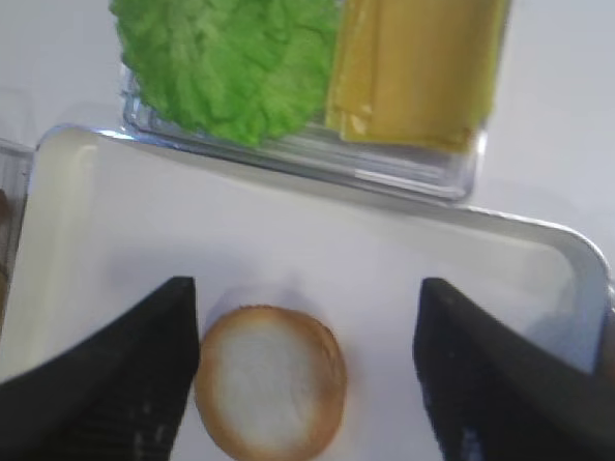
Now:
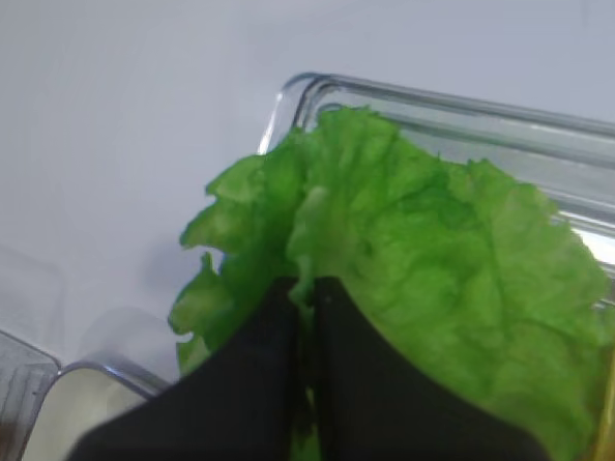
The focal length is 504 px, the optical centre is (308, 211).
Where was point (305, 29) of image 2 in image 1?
out of view
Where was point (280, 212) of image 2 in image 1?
out of view
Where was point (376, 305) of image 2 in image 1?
[228, 29]
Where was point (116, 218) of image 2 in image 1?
[64, 46]
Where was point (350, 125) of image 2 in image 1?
out of view
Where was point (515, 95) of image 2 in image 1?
out of view
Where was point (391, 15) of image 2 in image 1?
out of view
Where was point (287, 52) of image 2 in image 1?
out of view
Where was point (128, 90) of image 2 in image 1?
out of view
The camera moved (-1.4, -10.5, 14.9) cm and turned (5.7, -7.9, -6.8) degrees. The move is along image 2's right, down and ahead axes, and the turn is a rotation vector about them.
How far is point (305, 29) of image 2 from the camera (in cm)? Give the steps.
Same point in image 1: out of view, so can't triangulate
Depth by eye: about 23.9 cm
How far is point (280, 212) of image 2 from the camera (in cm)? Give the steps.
Same point in image 1: out of view, so can't triangulate
Depth by eye: about 13.5 cm
